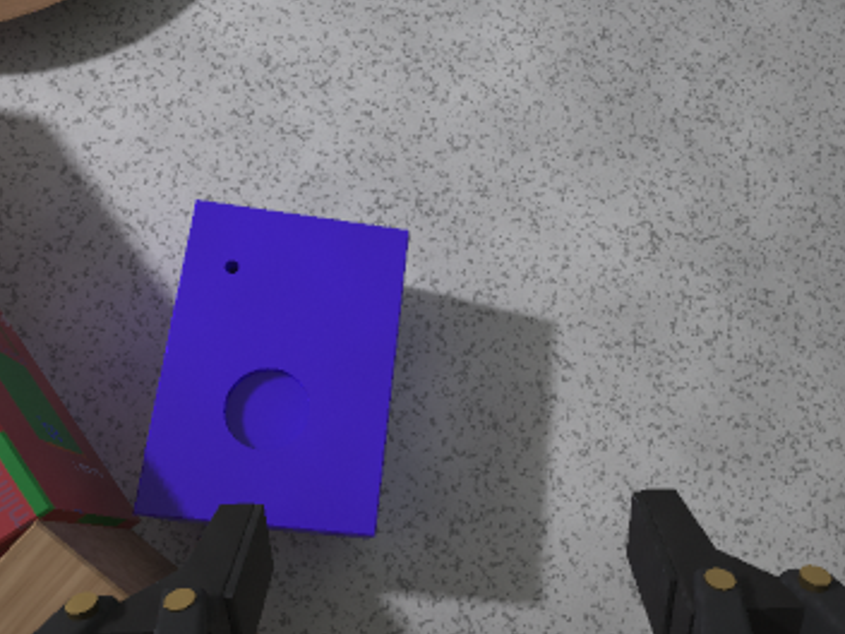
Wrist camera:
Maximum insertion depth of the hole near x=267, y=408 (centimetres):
0.4
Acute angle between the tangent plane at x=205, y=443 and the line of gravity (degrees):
90
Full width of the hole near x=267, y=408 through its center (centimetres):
2.4
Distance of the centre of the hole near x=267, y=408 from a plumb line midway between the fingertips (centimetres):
5.6
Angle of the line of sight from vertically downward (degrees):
19
